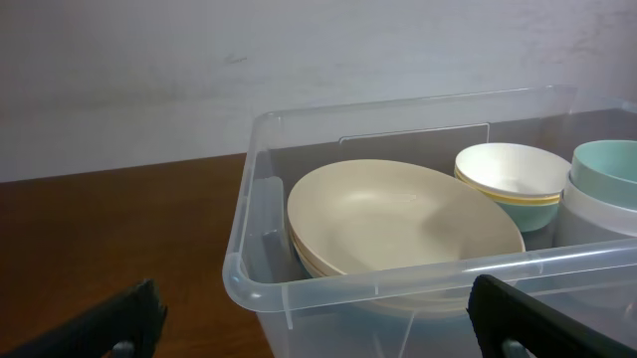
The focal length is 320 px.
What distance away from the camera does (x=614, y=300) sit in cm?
20.7

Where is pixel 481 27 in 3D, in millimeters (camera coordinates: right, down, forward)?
(290, -275, 577)

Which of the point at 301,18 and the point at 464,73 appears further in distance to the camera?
the point at 464,73

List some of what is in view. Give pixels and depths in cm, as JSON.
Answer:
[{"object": "cream bowl", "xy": [398, 224], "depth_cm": 35.1}, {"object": "white bowl", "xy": [510, 172], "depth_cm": 40.1}, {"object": "cup", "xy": [607, 189], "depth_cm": 22.2}]

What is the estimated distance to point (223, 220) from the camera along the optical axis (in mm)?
431

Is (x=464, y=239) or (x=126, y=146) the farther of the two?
(x=126, y=146)

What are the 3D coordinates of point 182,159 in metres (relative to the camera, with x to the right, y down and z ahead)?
(-0.260, -0.038, 0.610)

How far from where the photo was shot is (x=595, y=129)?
0.356 m

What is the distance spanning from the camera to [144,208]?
472 millimetres

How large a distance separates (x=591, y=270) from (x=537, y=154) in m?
0.257

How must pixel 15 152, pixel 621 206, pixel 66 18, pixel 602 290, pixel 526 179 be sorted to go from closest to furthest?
1. pixel 602 290
2. pixel 621 206
3. pixel 526 179
4. pixel 66 18
5. pixel 15 152

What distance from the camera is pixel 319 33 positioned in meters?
0.542

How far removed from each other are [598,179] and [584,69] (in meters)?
0.583

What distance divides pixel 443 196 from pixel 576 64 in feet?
1.744

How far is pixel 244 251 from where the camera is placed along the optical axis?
0.179 m

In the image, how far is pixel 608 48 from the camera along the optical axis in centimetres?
63.2

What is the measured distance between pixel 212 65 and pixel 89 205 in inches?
11.55

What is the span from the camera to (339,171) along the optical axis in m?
0.356
